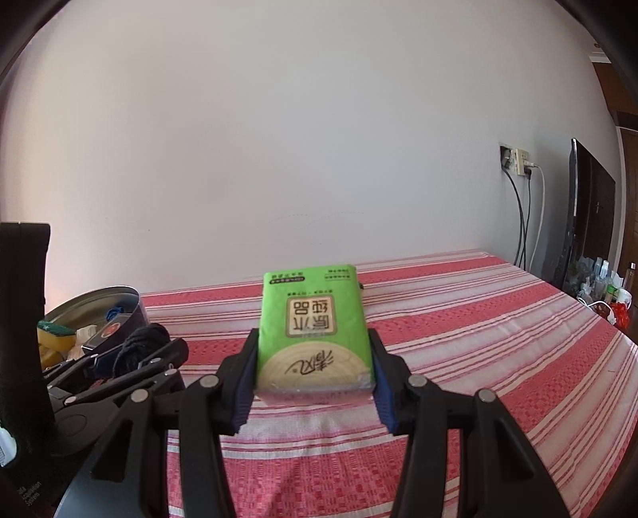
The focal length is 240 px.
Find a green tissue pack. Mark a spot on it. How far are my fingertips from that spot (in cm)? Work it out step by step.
Where the fingertips would meet: pixel (314, 339), depth ≈ 12.9 cm
Green tissue pack: pixel (313, 351), depth ≈ 9.3 cm
Ahead = object depth − fingertip depth = 9.3 − 12.9 = -3.6 cm
Right of the fingertips ≈ -0.1 cm
Down from the fingertips ≈ -0.5 cm
Distance = √(ahead² + right² + down²) = √((-3.6)² + (-0.1)² + (-0.5)²) = 3.6 cm
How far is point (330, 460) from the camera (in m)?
0.142
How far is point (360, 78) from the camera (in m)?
0.373
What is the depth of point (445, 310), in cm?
31.9
